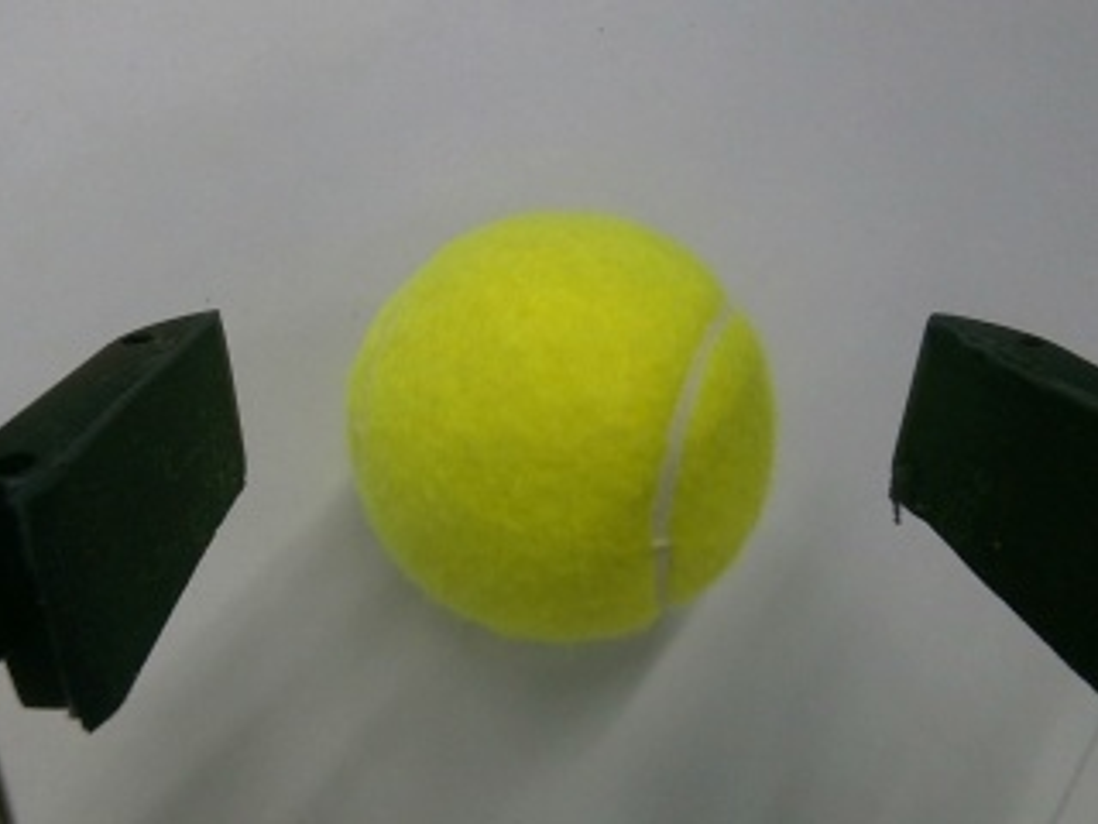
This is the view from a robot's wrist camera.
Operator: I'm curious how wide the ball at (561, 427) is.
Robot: Something like 5.9 centimetres.
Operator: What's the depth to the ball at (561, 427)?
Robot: Around 8.8 centimetres.
